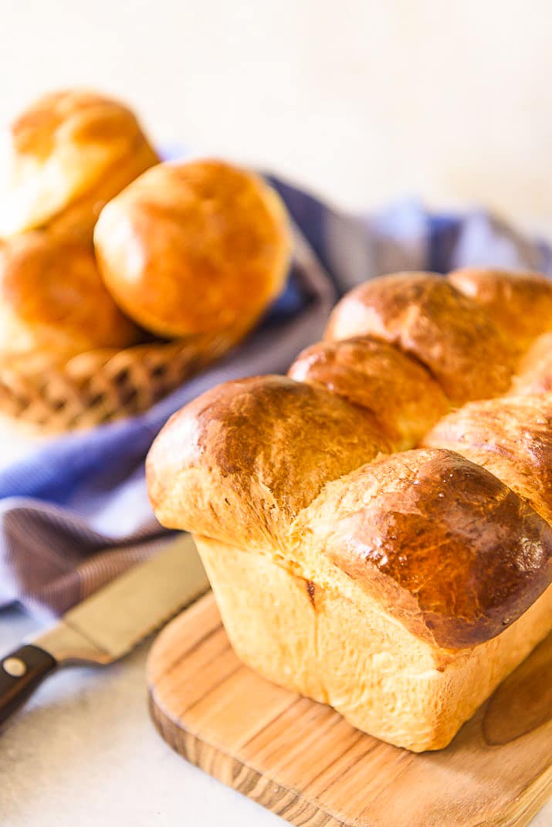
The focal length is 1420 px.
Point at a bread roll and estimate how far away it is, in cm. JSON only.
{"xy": [193, 248], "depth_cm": 58.1}
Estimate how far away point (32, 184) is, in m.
0.609
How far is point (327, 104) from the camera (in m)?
0.760
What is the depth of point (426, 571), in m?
0.386
